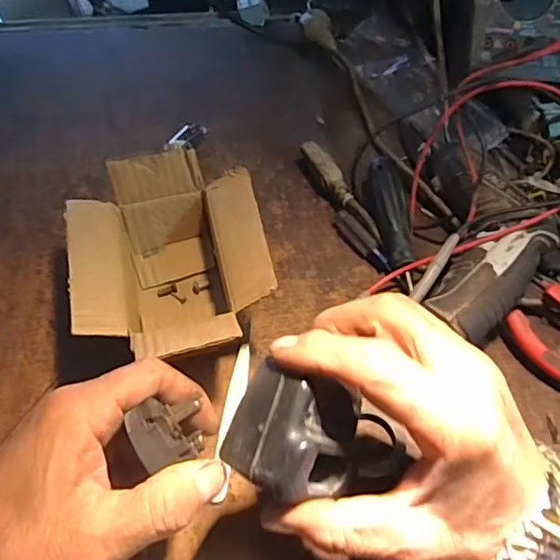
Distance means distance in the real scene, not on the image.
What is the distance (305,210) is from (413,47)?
0.220m

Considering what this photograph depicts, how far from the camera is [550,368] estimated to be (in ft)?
1.229

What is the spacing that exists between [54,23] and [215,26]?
0.174m

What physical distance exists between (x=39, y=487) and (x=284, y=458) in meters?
0.101

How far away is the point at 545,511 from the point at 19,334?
330 millimetres

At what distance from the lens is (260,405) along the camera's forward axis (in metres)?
0.242

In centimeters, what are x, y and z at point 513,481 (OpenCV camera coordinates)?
(9.1, 7.9, 22.2)

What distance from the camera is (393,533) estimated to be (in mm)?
232

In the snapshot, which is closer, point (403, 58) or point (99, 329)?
point (99, 329)

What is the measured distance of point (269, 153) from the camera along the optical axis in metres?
0.496

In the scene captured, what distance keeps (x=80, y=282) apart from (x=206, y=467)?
0.513 ft

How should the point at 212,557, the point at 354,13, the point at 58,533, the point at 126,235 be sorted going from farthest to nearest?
the point at 354,13
the point at 126,235
the point at 212,557
the point at 58,533

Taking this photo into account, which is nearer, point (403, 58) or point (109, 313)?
point (109, 313)

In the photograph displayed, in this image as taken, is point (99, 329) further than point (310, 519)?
Yes

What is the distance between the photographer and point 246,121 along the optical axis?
516 mm

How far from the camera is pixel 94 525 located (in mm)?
225

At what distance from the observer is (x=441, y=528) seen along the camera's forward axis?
0.759 feet

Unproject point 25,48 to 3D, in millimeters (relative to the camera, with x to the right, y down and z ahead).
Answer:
(-254, -231, 566)

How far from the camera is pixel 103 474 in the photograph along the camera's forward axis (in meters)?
0.247

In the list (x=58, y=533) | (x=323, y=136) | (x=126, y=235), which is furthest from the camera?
(x=323, y=136)

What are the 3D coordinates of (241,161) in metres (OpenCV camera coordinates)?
(-0.033, -0.102, 0.489)

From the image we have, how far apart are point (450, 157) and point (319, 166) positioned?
10.3 centimetres

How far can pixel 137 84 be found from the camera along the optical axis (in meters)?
0.532
